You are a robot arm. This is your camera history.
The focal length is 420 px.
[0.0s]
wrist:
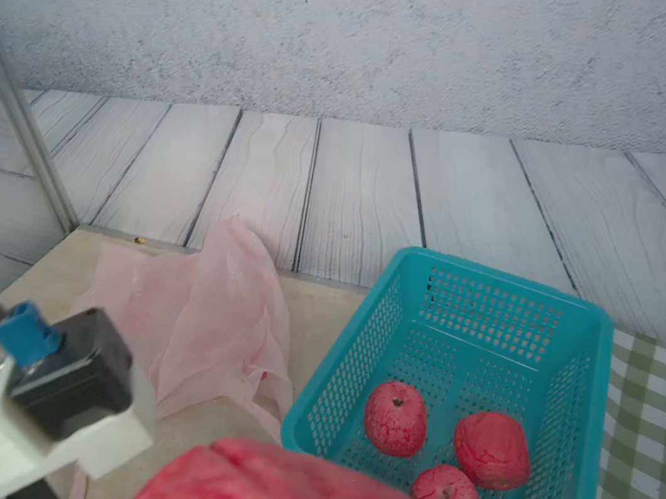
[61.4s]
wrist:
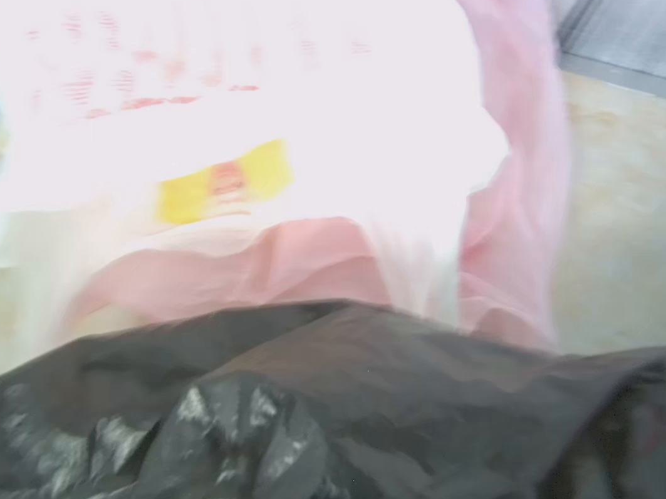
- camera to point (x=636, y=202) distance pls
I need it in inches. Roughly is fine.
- around 12 inches
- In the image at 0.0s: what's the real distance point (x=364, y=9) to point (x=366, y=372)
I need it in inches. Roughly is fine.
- around 16 inches
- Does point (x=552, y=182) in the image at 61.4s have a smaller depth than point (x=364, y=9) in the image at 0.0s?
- yep
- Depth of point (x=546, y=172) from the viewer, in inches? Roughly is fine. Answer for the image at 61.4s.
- around 12 inches
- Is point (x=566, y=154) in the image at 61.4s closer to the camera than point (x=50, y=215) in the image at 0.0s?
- yep
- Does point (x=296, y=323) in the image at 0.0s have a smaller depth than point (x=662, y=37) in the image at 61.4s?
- nope
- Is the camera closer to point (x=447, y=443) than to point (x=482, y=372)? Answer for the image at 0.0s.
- yep
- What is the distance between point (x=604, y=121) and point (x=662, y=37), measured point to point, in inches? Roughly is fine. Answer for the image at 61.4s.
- around 2 inches
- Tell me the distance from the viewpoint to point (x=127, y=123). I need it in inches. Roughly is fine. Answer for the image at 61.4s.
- around 8 inches
